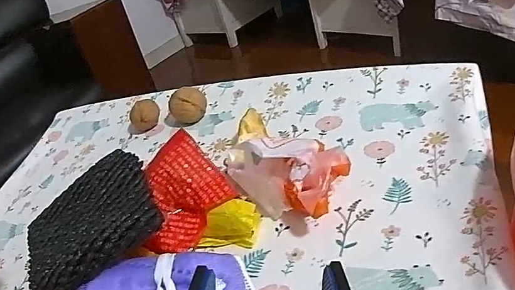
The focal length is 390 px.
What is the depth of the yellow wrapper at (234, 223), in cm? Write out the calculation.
Real span ~ 3.3 cm
Opposite edges: (207, 223), (259, 223)
Span in pixels = 259 - 207 = 52 px
Depth = focal length * real span / span in pixels = 390 * 3.3 / 52 = 24.8 cm
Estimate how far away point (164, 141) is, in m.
0.38
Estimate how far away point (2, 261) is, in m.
0.30
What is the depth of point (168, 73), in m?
1.92
